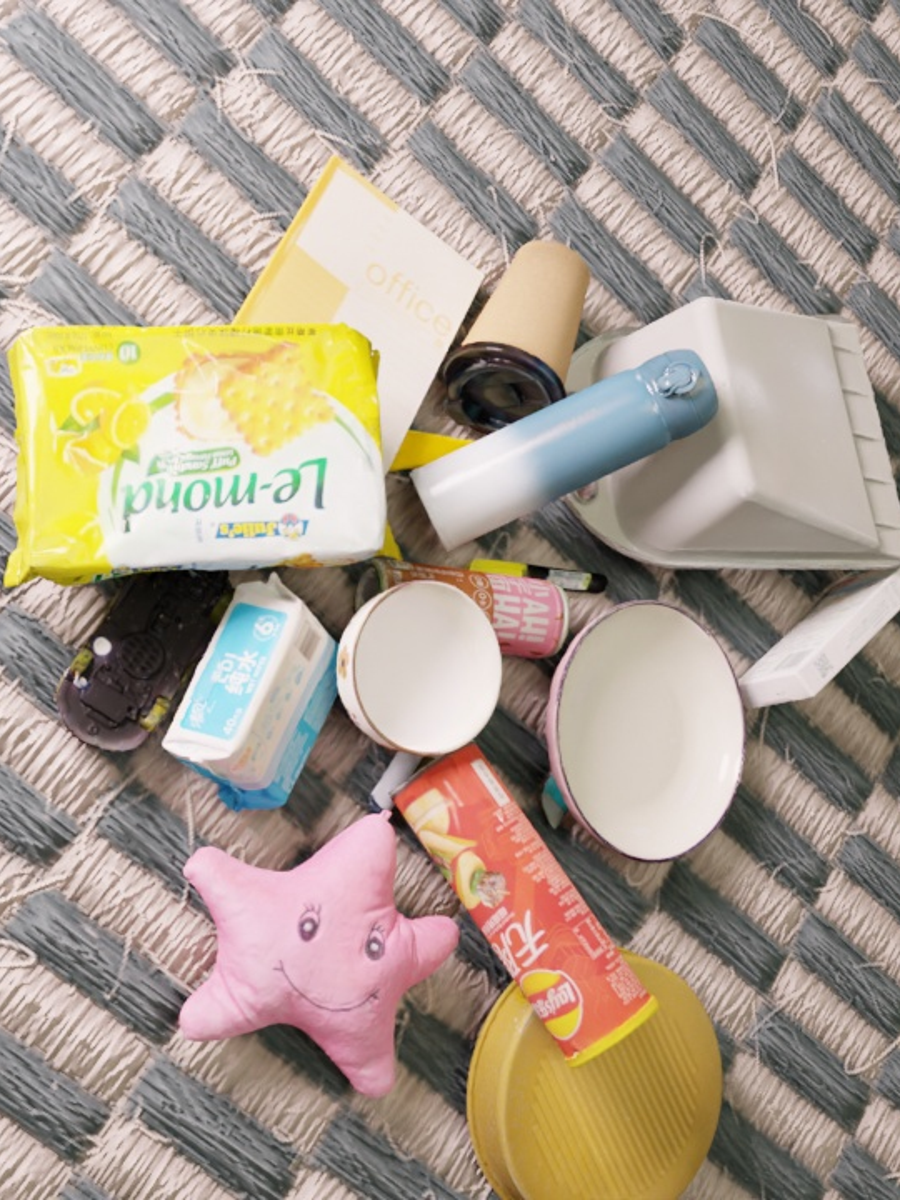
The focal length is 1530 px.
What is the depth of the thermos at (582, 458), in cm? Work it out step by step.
Edge pixels: (425, 512), (710, 377)
Real size across the view ~ 22.2 cm
Size in the image = sqrt((710 - 425)**2 + (512 - 377)**2) = 315 px
Depth = focal length * real size / size in the image = 1530 * 22.2 / 315 = 107.8 cm
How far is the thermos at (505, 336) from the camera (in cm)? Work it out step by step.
Edge pixels: (581, 256), (472, 429)
Real size across the view ~ 15.1 cm
Size in the image = sqrt((581 - 472)**2 + (429 - 256)**2) = 204 px
Depth = focal length * real size / size in the image = 1530 * 15.1 / 204 = 113.2 cm
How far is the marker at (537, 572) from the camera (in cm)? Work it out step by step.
Edge pixels: (468, 563), (606, 586)
Real size across the view ~ 10.4 cm
Size in the image = sqrt((606 - 468)**2 + (586 - 563)**2) = 140 px
Depth = focal length * real size / size in the image = 1530 * 10.4 / 140 = 113.7 cm
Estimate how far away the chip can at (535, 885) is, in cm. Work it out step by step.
Edge pixels: (430, 764), (618, 1042)
Real size across the view ~ 22.1 cm
Size in the image = sqrt((618 - 430)**2 + (1042 - 764)**2) = 336 px
Depth = focal length * real size / size in the image = 1530 * 22.1 / 336 = 100.6 cm
